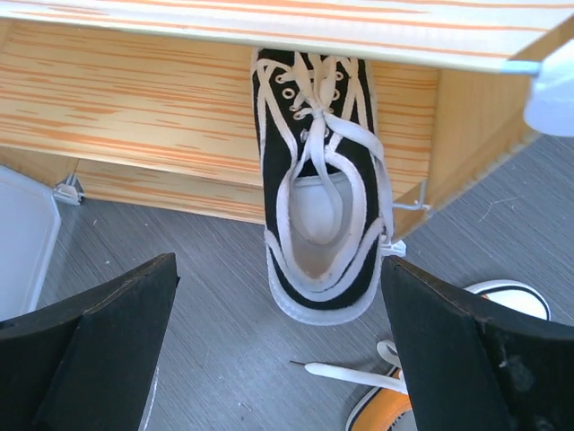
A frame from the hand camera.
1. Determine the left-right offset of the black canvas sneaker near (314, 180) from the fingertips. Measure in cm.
right: 2.2
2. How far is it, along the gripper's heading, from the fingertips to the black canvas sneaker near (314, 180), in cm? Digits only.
7.4
